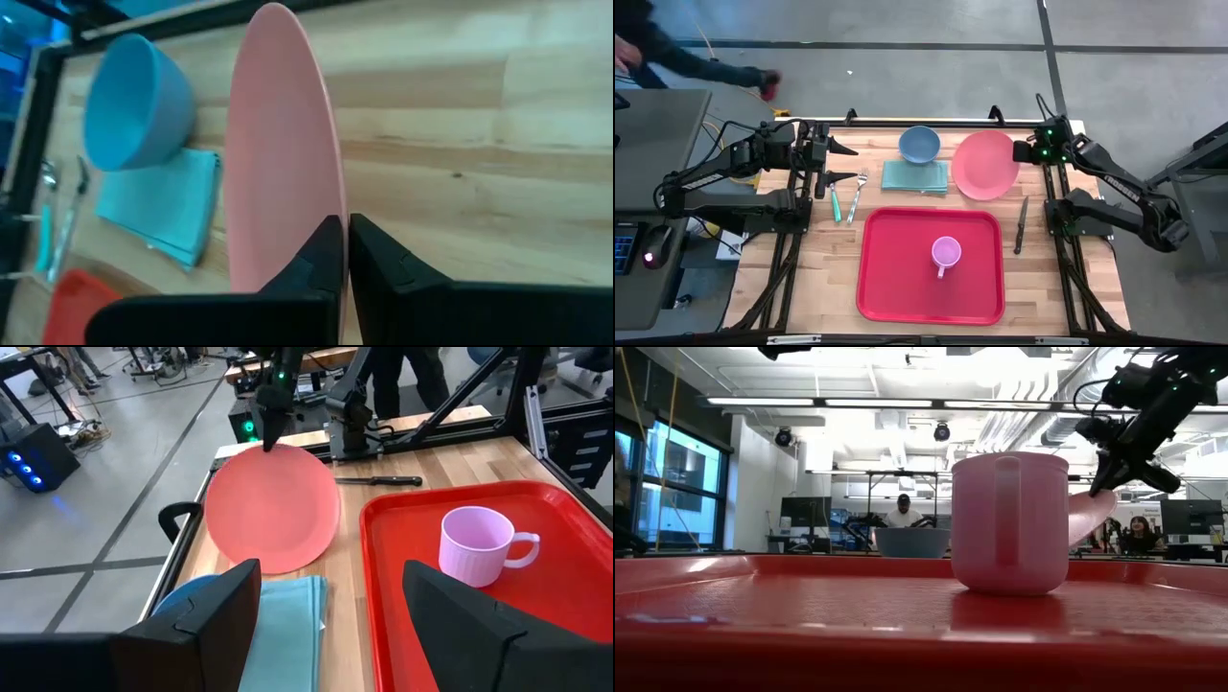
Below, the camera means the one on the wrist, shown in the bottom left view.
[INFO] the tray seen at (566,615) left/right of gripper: Right
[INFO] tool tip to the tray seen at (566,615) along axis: 23.8 cm
